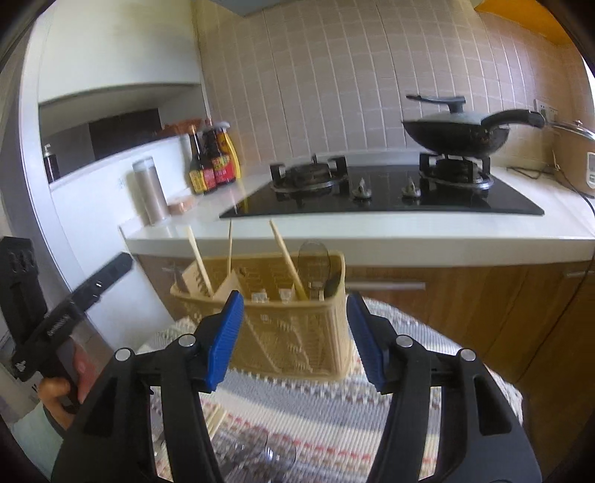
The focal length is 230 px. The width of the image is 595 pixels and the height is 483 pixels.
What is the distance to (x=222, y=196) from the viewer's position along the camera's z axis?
716mm

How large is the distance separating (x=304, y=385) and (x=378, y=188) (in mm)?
422

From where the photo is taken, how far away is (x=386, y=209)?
1.239ft

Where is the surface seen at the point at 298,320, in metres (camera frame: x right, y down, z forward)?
(0.001, 0.067, 0.187)

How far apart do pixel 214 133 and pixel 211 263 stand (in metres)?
0.72

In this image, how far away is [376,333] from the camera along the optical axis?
82mm

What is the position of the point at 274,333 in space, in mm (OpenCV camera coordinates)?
(-21, 87, 205)

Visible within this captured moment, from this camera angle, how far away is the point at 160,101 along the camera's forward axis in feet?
2.75

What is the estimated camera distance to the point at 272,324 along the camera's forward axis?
0.20 metres

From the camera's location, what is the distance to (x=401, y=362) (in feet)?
0.22

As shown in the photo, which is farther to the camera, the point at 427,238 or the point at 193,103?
the point at 193,103

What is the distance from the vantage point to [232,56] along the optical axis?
720 millimetres

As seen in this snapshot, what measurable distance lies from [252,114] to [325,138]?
328 millimetres

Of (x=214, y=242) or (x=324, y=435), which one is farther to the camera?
(x=214, y=242)

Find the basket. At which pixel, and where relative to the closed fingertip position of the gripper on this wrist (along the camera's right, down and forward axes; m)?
(290, 327), offset (-0.006, 0.040, 0.066)

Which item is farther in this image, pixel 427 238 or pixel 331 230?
pixel 331 230

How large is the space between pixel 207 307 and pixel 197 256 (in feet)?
0.29

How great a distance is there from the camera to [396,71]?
59.4 centimetres
